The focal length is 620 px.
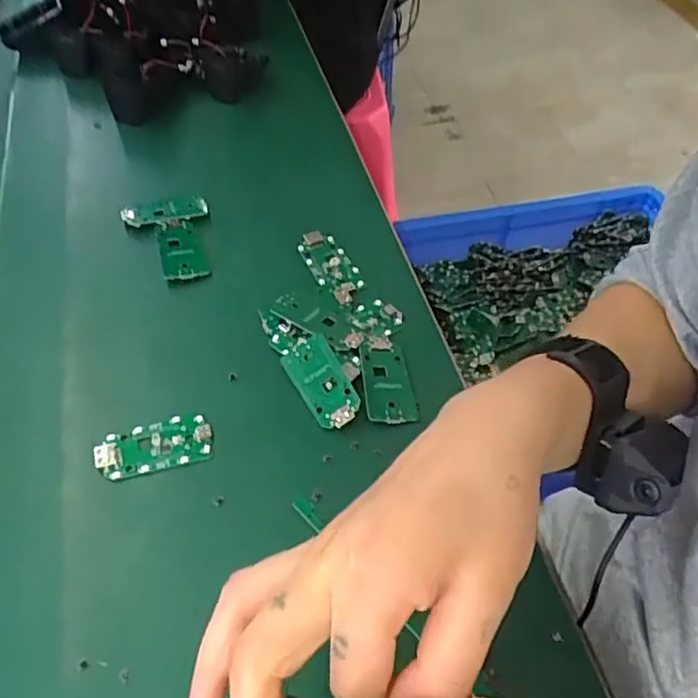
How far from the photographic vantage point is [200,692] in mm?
222

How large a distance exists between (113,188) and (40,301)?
0.427 feet

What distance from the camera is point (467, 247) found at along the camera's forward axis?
93.5 cm

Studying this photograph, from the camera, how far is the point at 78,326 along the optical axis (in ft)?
1.390

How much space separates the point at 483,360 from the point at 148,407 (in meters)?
0.529

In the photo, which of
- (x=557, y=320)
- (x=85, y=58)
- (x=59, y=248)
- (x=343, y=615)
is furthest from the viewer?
(x=557, y=320)

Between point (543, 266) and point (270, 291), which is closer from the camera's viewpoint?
point (270, 291)

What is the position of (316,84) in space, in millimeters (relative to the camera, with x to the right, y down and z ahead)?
(-32, -258, 608)

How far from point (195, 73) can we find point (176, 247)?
233 mm

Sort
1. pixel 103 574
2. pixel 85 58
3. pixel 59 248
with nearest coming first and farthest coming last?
pixel 103 574, pixel 59 248, pixel 85 58

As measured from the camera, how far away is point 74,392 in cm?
38.9

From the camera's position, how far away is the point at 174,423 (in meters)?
0.374

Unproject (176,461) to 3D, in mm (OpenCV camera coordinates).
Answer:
(-99, 65, 359)

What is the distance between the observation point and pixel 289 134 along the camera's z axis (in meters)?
0.633

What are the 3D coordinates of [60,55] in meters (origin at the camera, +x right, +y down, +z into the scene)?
(-0.277, -0.282, 0.598)

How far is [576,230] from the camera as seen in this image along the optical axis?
93.3 cm

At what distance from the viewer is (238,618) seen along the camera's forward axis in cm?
22.5

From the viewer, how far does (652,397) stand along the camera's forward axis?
0.345 meters

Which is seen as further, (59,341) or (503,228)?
(503,228)

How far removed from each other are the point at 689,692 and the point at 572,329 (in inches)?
7.58

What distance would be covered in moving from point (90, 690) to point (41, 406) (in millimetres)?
173

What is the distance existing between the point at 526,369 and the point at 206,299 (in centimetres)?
23.9

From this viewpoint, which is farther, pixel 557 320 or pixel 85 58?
pixel 557 320
